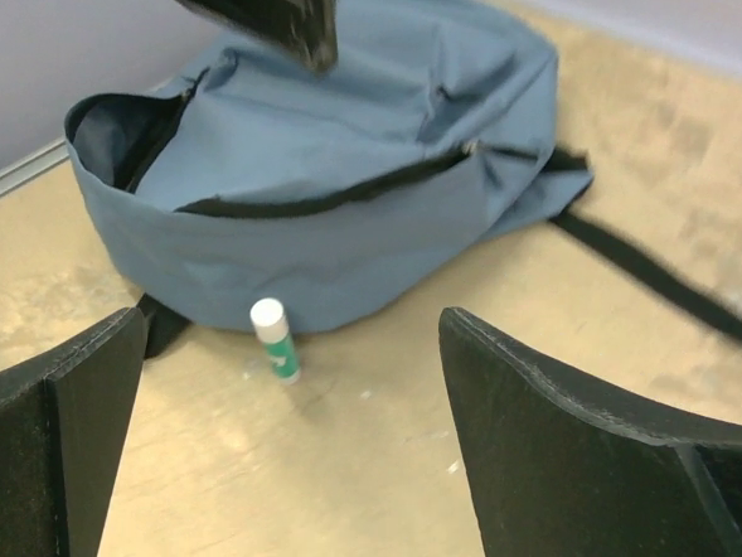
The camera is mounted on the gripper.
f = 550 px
Q: What about the glue stick, within 10cm of the jaw tips?
A: No.
Q: the bag seen at 296,185 less than 30cm from the end effector fingertips
A: Yes.
